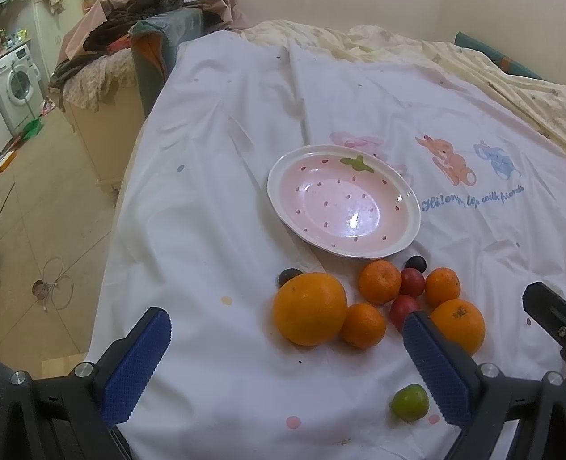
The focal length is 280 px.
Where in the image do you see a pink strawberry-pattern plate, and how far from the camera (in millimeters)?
[411,196], 344 millimeters

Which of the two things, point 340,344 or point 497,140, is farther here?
point 497,140

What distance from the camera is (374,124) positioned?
1.571ft

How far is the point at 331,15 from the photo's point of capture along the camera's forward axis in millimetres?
1250

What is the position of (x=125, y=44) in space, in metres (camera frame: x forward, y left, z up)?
(0.538, 0.435, 0.514)

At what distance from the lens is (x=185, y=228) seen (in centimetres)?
27.2

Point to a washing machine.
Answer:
(19, 79)

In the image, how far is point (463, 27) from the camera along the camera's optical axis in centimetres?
111.8

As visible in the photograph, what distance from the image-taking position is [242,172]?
1.159 ft

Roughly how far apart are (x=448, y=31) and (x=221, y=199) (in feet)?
6.48

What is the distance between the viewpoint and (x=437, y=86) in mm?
693

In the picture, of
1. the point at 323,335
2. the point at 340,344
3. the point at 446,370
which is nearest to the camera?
the point at 446,370

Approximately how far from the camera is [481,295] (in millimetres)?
253

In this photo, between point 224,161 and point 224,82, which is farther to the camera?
point 224,82

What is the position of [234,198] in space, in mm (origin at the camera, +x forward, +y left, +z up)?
(317, 57, 37)

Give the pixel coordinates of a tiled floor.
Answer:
(39,222)

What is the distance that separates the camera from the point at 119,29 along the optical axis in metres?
0.52

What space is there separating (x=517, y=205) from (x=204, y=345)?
0.52 m

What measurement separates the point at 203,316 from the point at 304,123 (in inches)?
13.81

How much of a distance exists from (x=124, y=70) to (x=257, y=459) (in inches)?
32.07
